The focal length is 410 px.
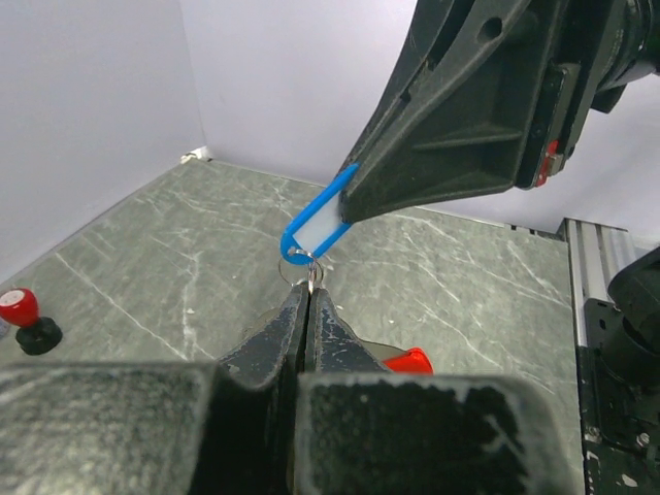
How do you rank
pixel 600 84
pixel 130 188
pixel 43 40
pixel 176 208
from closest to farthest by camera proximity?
pixel 600 84 < pixel 43 40 < pixel 176 208 < pixel 130 188

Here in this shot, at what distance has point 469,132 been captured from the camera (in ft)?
0.53

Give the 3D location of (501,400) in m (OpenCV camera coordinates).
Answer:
(0.014, 0.012, 0.033)

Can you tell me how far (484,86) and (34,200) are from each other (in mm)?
637

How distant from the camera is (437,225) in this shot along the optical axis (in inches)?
25.66

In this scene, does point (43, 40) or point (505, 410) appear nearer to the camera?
point (505, 410)

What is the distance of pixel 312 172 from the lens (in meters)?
0.81

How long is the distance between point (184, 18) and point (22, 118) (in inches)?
13.18

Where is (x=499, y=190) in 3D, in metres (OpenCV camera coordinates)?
(0.073, -0.026, 0.172)

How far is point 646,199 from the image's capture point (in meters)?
0.60

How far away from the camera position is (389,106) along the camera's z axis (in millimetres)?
154

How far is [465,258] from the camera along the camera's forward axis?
0.59 metres

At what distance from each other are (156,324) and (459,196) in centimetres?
43.2

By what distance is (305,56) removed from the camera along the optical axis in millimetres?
668

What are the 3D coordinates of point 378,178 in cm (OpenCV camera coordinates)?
(1.8, -2.6, 14.8)

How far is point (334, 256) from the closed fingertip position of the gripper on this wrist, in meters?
0.44

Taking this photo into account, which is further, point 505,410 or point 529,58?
point 529,58

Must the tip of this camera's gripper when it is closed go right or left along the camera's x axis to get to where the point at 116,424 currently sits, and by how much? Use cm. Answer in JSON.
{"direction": "left", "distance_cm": 1.8}

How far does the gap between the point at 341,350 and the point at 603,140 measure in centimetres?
65.3

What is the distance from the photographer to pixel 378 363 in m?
0.08

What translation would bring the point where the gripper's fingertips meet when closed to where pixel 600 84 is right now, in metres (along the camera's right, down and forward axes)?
(0.125, -0.096, 0.035)

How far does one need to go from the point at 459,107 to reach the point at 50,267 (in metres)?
0.61

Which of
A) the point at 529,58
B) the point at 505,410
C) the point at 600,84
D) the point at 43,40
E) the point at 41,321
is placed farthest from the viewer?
the point at 43,40

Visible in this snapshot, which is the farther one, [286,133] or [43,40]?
[286,133]

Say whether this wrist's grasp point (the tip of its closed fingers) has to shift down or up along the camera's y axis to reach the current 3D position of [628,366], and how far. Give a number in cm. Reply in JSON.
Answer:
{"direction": "down", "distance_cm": 10.1}

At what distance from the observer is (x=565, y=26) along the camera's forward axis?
5.90 inches

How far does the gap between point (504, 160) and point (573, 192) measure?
1.861 ft
